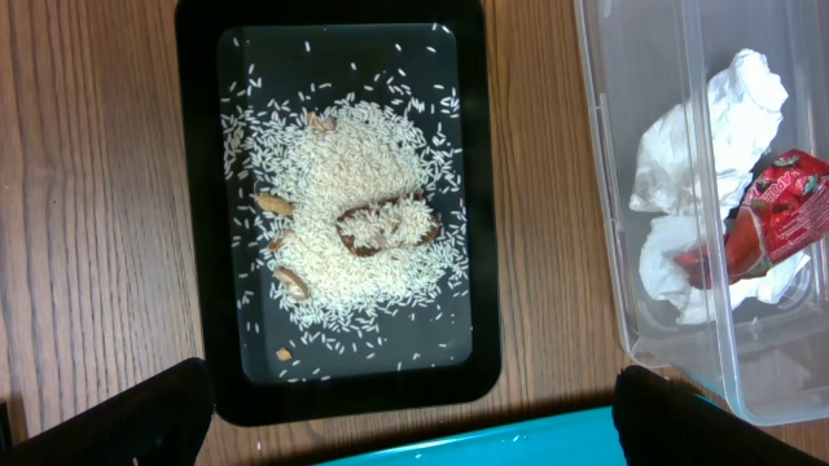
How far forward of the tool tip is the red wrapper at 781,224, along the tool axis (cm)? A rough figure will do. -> 20 cm
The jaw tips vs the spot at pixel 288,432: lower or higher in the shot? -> higher
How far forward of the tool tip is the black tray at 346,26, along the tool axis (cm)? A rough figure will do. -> 25 cm
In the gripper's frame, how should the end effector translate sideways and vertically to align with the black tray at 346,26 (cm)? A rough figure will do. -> left: 5 cm, up: 7 cm
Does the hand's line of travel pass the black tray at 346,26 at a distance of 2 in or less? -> nope
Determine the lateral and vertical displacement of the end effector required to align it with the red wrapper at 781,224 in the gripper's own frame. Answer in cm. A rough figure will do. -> right: 26 cm, down: 5 cm
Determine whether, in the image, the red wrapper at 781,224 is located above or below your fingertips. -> above
